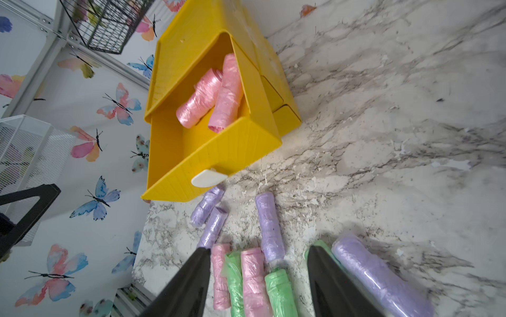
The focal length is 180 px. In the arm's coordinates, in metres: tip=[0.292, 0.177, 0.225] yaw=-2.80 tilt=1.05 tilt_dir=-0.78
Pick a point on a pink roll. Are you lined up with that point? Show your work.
Pink roll: pixel (201, 101)
Going straight down, the gripper lands at: (341, 251)
Offset right in the image: about -0.132 m
Offset up in the image: about 0.193 m
Image right, in the arm's axes = (cos(yaw), sin(yaw)) = (cos(-2.80), sin(-2.80)) = (-0.942, -0.335)
Image up, in the arm's axes = (-sin(yaw), cos(yaw)) = (0.335, -0.942)
Move = offset right * image right + offset up * image up = -0.132 * (-0.942, -0.335) + 0.193 * (0.335, -0.942) = (0.189, -0.138) m
Goal = tip + move = (0.292, 0.177) + (0.189, -0.138) = (0.481, 0.039) m
Distance to move = sqrt(0.189^2 + (-0.138)^2) = 0.234 m
Lined up (within 0.02 m)? 0.234 >= 0.02, so no
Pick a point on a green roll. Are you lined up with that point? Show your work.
Green roll: pixel (280, 292)
Going straight down, the gripper lands at: (341, 251)
Offset right in the image: about -0.098 m
Offset up in the image: about -0.053 m
Image right, in the arm's axes = (cos(yaw), sin(yaw)) = (cos(-2.80), sin(-2.80)) = (-0.942, -0.335)
Image up, in the arm's axes = (-sin(yaw), cos(yaw)) = (0.335, -0.942)
Move = offset right * image right + offset up * image up = -0.098 * (-0.942, -0.335) + (-0.053) * (0.335, -0.942) = (0.075, 0.083) m
Goal = tip + move = (0.292, 0.177) + (0.075, 0.083) = (0.367, 0.260) m
Distance to move = sqrt(0.075^2 + 0.083^2) = 0.112 m
Lined up (within 0.02 m)? 0.112 >= 0.02, so no
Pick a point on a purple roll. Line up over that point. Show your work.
Purple roll: pixel (273, 246)
Going straight down, the gripper lands at: (341, 251)
Offset right in the image: about -0.104 m
Offset up in the image: about 0.005 m
Image right, in the arm's axes = (cos(yaw), sin(yaw)) = (cos(-2.80), sin(-2.80)) = (-0.942, -0.335)
Image up, in the arm's axes = (-sin(yaw), cos(yaw)) = (0.335, -0.942)
Move = offset right * image right + offset up * image up = -0.104 * (-0.942, -0.335) + 0.005 * (0.335, -0.942) = (0.100, 0.030) m
Goal = tip + move = (0.292, 0.177) + (0.100, 0.030) = (0.392, 0.207) m
Distance to move = sqrt(0.100^2 + 0.030^2) = 0.104 m
Lined up before the move (within 0.02 m)? 0.104 >= 0.02, so no
